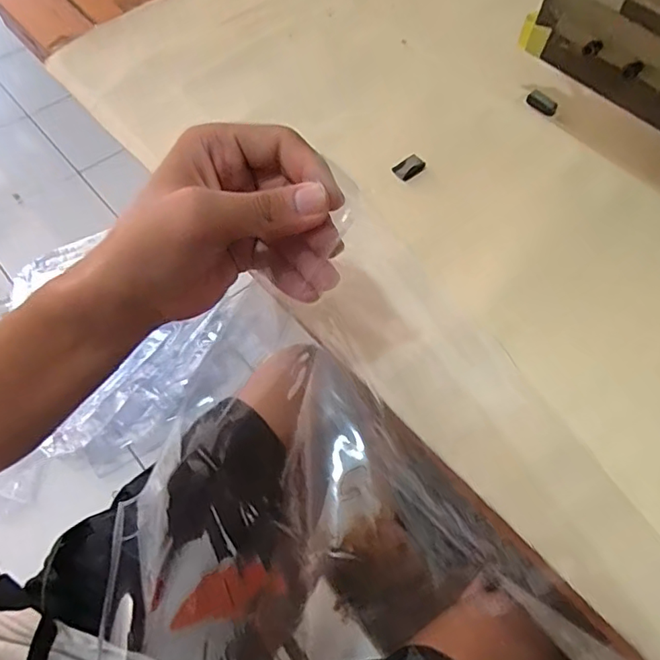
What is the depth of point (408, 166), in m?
0.38
